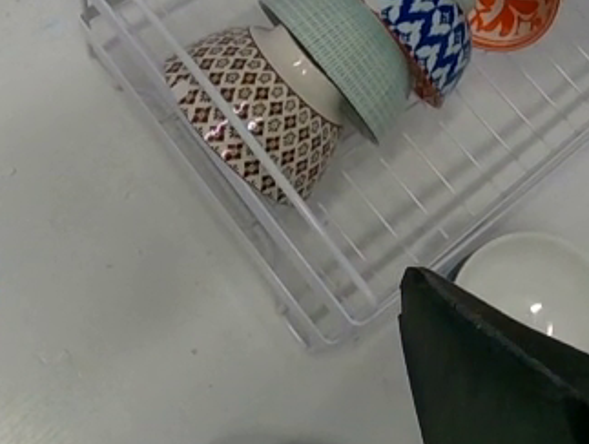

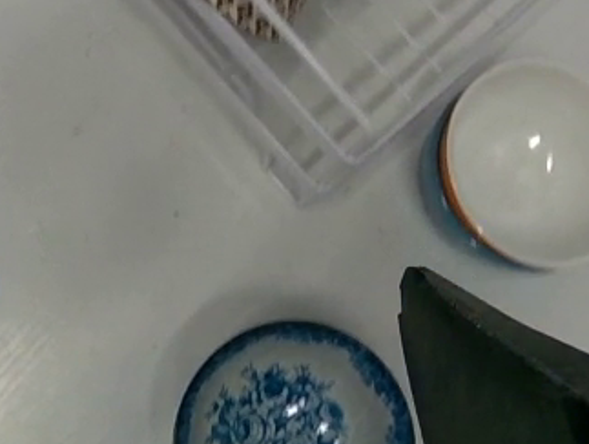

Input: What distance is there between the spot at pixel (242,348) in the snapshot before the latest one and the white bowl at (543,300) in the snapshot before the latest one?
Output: approx. 19.6 centimeters
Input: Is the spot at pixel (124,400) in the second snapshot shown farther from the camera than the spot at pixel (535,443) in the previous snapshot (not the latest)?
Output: yes
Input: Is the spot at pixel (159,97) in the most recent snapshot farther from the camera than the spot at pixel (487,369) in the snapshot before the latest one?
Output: yes
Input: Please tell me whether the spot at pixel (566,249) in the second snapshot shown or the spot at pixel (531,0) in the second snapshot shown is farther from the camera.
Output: the spot at pixel (531,0) in the second snapshot shown
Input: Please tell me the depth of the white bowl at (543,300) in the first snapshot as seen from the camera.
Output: approx. 47.6 centimeters
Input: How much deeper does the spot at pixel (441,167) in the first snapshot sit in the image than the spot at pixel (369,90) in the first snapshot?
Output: approx. 13.9 centimeters
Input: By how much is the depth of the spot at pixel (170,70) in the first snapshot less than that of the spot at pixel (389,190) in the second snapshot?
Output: 6.6 centimeters
